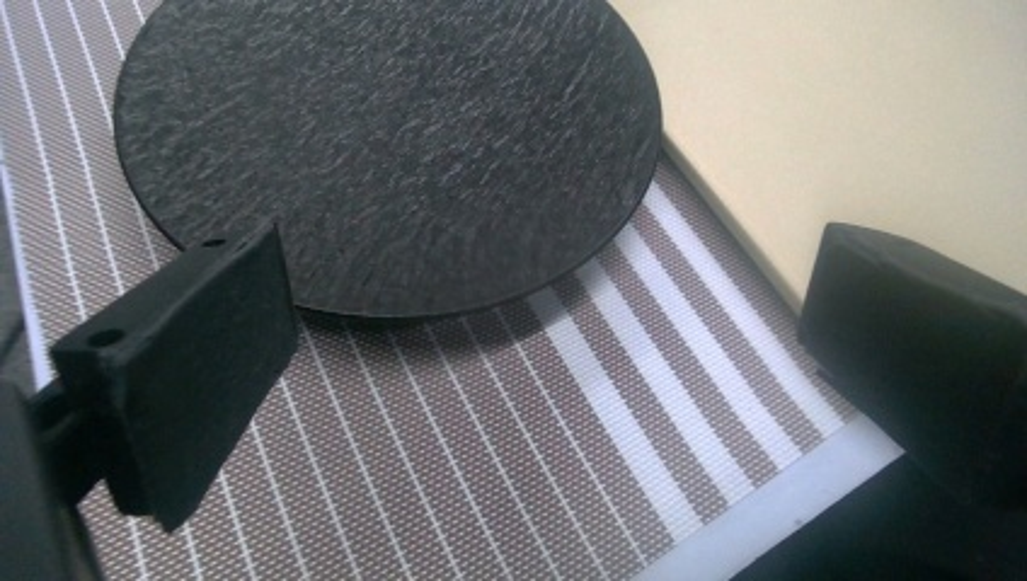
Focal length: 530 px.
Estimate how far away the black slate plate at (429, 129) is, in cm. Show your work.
Actual size ≈ 19.6 cm
Edge pixels: (122, 158), (655, 158)
Apparent size = 655 - 122 = 533 px
Depth = focal length * actual size / apparent size = 530 * 19.6 / 533 = 19.5 cm
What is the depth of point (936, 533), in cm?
17.8
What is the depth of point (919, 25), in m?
0.300
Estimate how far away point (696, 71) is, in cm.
26.3
